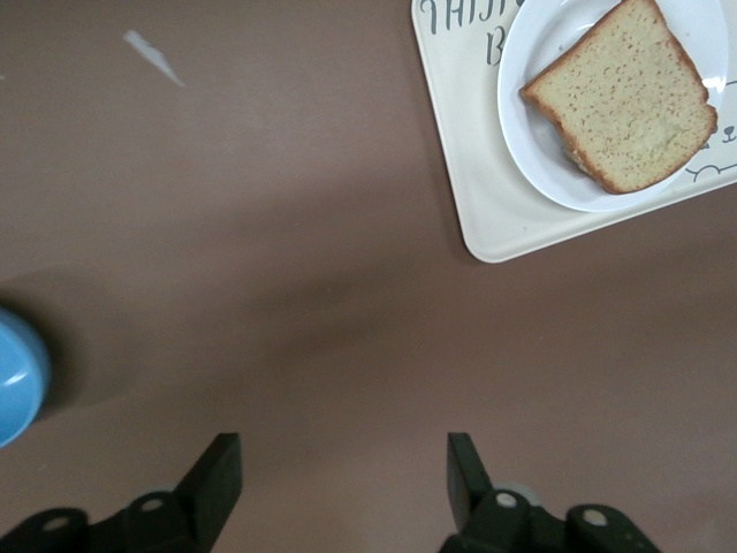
Question: Tell me how far into the scene the slice at (622,98) sits, measured from the camera.
Answer: 14.5 inches

Question: i need the depth for the spot at pixel (97,167)
Answer: 14.6 inches

Question: Check whether the spot at pixel (270,506) lies at a greater depth than the spot at pixel (541,52). Return a boolean.
Answer: true

Question: If I'm looking through this camera, how far away is the spot at pixel (602,400)?
Answer: 20.5 inches

Question: How far does the camera sit from the spot at pixel (297,323)?
Answer: 17.2 inches

Question: Ranking the spot at pixel (496,23) and the spot at pixel (296,424) by distance from the camera, which comes out farther?
Answer: the spot at pixel (296,424)

